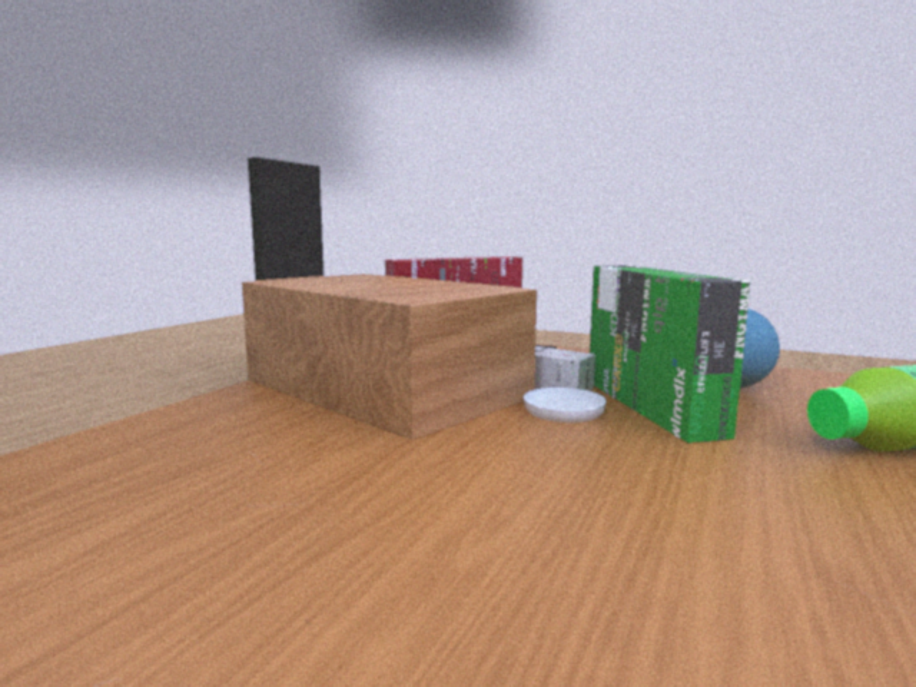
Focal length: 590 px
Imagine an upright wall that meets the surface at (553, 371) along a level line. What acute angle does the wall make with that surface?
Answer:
0 deg
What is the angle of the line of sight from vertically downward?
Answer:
79 deg
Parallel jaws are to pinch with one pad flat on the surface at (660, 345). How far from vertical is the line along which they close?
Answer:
90 deg
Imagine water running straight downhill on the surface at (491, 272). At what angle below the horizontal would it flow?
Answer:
90 deg
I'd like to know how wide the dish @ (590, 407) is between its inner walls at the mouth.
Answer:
2 in
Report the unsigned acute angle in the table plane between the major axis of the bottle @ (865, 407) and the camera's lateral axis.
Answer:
14 deg
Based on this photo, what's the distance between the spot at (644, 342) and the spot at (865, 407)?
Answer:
5 in
